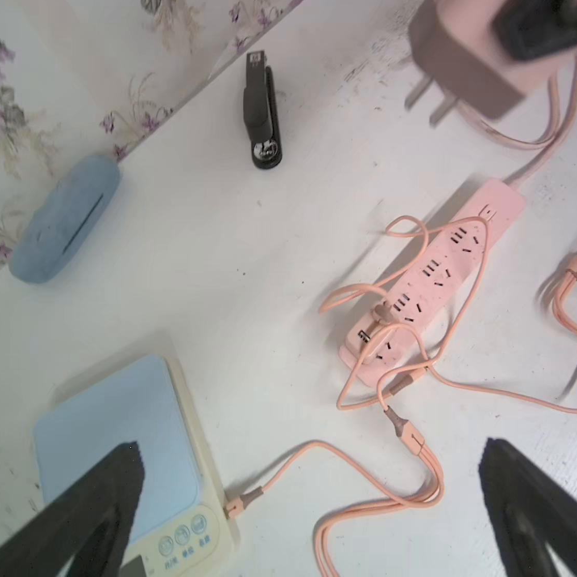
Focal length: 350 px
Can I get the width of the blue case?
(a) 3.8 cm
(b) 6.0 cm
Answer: b
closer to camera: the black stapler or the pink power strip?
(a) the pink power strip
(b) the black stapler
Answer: a
